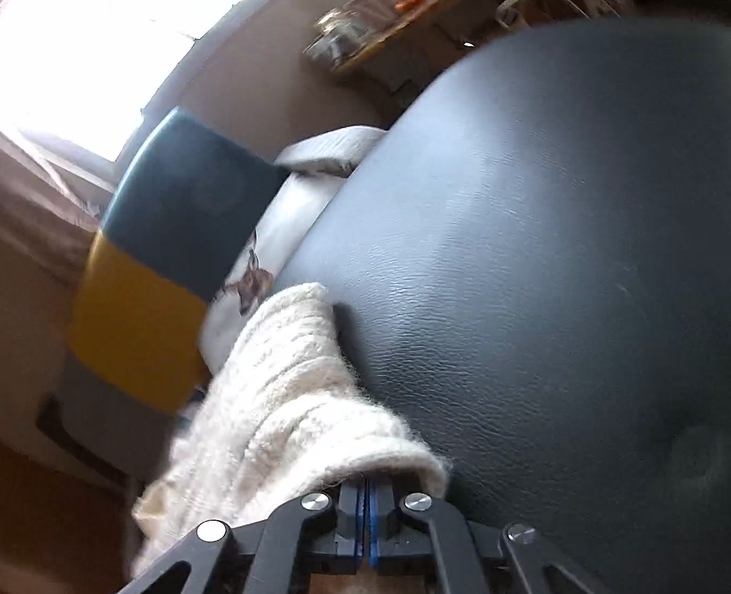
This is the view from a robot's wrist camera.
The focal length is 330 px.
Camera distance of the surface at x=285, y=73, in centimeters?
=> 87.7 centimeters
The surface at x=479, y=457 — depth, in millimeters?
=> 90 millimeters
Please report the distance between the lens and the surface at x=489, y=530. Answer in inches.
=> 2.5 inches
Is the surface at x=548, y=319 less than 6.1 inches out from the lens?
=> yes
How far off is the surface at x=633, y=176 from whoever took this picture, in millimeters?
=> 84 millimeters
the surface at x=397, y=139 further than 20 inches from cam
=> no
